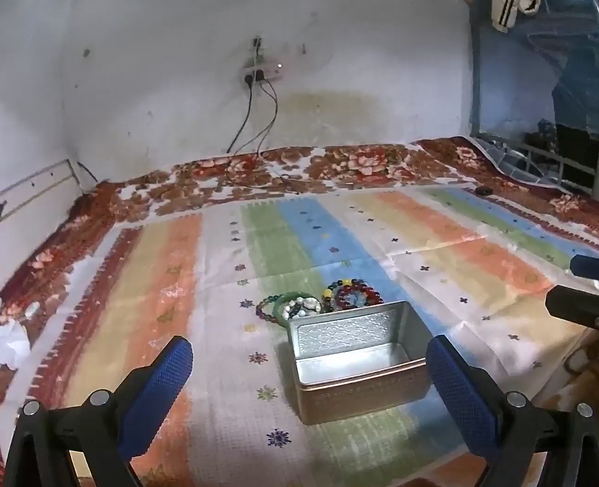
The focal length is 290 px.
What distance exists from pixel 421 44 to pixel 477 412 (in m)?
1.617

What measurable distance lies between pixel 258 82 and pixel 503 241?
1.108 m

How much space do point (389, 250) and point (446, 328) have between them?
24.4 centimetres

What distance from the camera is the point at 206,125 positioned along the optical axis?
1.151 metres

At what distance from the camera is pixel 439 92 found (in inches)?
49.51

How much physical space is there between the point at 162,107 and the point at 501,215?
138.5 centimetres

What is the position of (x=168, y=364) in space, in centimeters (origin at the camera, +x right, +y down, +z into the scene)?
(-4.7, 4.2, 8.8)

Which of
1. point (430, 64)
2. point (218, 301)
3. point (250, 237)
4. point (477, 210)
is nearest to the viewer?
point (218, 301)

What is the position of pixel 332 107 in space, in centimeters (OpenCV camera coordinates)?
(15.0, -63.2, 122.3)

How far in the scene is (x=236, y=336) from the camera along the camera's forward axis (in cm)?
36.8

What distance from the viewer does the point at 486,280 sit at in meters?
0.443

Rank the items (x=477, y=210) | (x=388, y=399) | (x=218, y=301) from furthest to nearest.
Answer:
(x=477, y=210) → (x=218, y=301) → (x=388, y=399)

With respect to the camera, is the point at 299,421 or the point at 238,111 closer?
the point at 299,421

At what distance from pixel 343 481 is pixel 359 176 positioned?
104.6cm

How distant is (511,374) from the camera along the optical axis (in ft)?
0.834

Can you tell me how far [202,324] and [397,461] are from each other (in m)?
0.315

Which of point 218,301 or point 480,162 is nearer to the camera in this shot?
point 218,301

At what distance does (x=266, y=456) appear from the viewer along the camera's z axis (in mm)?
212

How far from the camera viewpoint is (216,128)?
1169 mm

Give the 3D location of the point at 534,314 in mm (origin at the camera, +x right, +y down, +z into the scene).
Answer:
(373, 107, 333)

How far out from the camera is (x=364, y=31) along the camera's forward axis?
3.480 feet

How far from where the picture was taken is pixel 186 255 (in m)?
0.588
